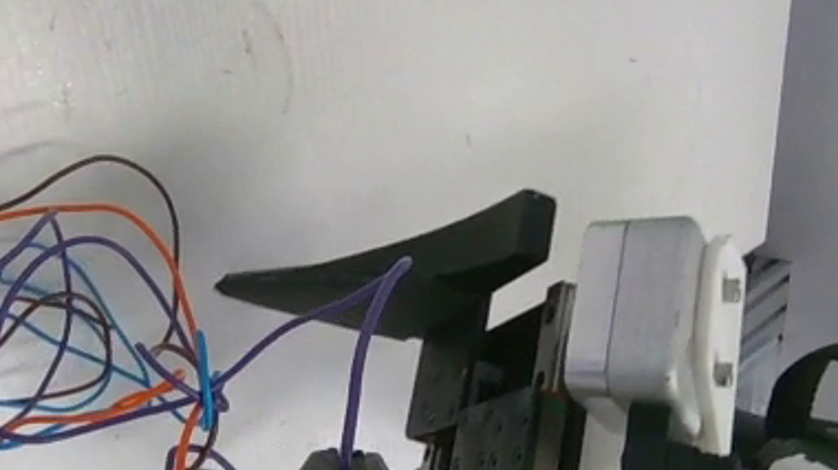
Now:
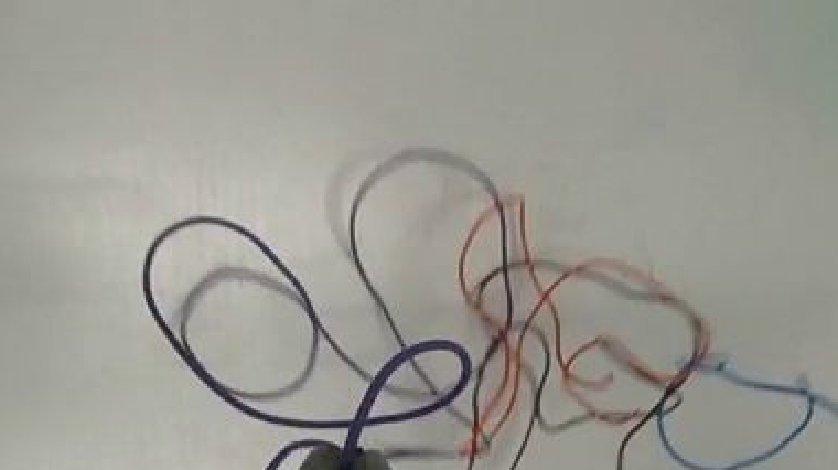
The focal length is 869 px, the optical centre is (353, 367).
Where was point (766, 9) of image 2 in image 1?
out of view
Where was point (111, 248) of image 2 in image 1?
out of view
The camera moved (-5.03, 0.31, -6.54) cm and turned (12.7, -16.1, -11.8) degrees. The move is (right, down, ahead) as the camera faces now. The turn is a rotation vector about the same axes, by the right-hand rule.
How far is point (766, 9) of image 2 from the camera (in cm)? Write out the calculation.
Match in image 1: out of view, so can't triangulate
Depth ≈ 41.5 cm
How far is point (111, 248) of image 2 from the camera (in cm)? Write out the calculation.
Match in image 1: out of view, so can't triangulate
Depth ≈ 31.1 cm
